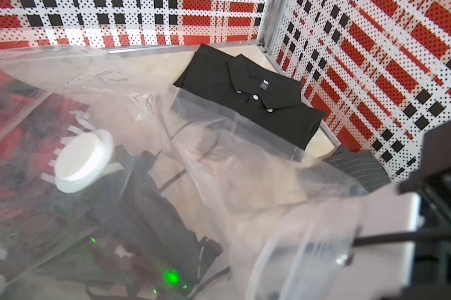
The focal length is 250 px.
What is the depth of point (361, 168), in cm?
51.4
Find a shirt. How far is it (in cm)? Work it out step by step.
Location: (227, 80)
Edges: (191, 60), (319, 124)
Apparent span = √((319 − 191)² + (124 − 60)²) = 143 px
Real span ≈ 29.7 cm
Distance from the camera = focal length × real span ÷ apparent span = 250 × 29.7 ÷ 143 = 51.9 cm
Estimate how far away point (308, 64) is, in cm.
65.4
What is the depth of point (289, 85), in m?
0.59
